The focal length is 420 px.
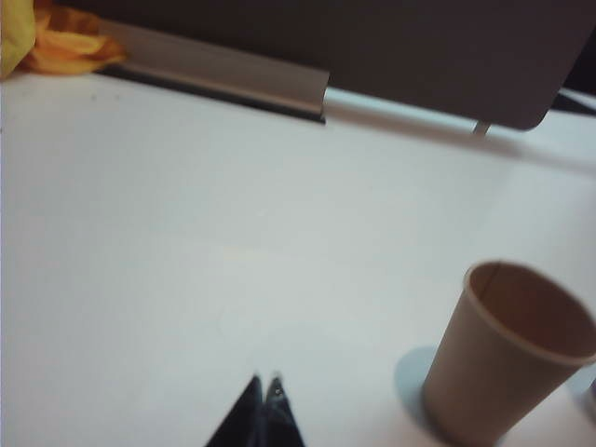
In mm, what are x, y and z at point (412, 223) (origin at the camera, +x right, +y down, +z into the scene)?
(117, -2, 465)

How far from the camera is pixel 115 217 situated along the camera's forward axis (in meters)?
0.356

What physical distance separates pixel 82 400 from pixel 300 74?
58.8 cm

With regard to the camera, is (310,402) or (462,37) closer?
(310,402)

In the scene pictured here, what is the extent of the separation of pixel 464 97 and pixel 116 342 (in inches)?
27.77

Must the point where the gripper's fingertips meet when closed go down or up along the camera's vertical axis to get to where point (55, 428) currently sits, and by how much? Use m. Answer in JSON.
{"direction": "down", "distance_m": 0.064}

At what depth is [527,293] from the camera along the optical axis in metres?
0.258

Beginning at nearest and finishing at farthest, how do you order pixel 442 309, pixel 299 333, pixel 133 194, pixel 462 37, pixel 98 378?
pixel 98 378, pixel 299 333, pixel 442 309, pixel 133 194, pixel 462 37

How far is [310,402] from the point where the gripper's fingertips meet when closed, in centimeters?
17.6

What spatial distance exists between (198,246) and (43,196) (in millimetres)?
138

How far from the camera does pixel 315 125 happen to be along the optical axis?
25.36 inches

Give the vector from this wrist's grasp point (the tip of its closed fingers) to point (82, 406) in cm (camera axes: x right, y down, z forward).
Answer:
(-10.8, 5.8, 12.8)

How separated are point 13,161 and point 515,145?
2.558ft

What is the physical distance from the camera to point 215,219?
386 millimetres

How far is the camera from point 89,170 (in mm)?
405

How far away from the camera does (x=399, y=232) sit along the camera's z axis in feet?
1.451

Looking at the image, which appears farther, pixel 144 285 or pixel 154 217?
pixel 154 217

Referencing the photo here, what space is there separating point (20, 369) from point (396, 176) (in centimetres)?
45.0

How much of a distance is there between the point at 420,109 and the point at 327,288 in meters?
0.612

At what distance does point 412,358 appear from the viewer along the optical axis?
30.4cm

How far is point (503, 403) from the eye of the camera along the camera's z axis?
0.222 m

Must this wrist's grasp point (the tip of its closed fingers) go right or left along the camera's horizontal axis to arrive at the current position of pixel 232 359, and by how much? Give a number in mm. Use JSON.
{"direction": "left", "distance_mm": 37}

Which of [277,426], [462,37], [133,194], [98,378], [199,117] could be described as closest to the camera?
[277,426]

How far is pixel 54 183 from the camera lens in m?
0.375

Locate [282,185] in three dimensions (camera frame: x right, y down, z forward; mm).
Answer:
(-26, -43, 466)

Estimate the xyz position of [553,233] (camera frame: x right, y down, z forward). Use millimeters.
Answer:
(307, 11, 527)

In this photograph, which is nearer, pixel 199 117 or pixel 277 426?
pixel 277 426
